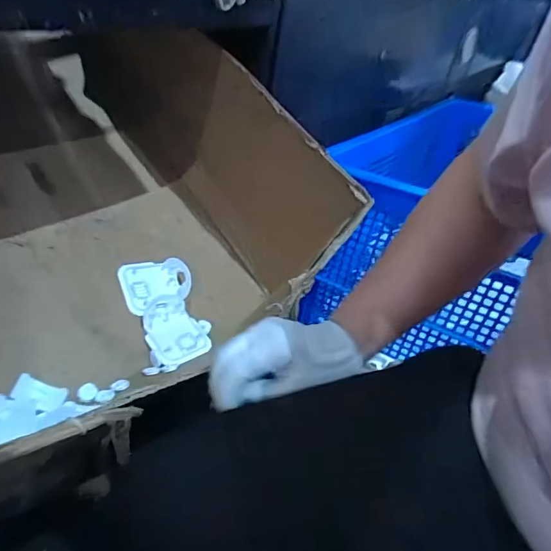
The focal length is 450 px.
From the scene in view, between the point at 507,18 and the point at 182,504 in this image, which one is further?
the point at 507,18

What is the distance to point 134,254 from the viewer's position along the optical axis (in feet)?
2.318

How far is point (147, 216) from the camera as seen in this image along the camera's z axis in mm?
746

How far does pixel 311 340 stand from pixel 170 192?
0.499 meters

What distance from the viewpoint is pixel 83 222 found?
684mm

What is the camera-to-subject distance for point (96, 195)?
0.729 metres

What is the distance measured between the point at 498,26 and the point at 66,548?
63.76 inches

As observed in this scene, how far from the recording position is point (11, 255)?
58.9cm

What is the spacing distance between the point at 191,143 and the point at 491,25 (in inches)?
39.32

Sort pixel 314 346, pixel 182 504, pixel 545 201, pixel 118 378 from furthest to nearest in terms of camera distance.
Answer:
pixel 182 504, pixel 118 378, pixel 314 346, pixel 545 201

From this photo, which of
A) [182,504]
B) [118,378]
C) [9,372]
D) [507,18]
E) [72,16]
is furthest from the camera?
[507,18]

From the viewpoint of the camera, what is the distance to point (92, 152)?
755mm

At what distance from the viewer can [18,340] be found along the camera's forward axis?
54.7 centimetres

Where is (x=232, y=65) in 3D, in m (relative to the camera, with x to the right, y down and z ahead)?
(-0.063, -0.270, 0.617)

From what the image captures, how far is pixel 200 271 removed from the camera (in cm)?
74.8

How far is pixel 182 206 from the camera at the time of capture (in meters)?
0.776

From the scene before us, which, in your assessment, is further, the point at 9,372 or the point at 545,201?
the point at 9,372

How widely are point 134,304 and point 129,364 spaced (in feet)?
0.321

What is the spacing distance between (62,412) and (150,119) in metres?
0.527

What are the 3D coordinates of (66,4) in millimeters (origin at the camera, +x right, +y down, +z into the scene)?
(-198, -252, 423)

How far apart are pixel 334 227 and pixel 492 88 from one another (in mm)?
996

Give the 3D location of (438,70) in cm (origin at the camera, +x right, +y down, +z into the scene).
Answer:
(46.7, -60.3, 152.9)
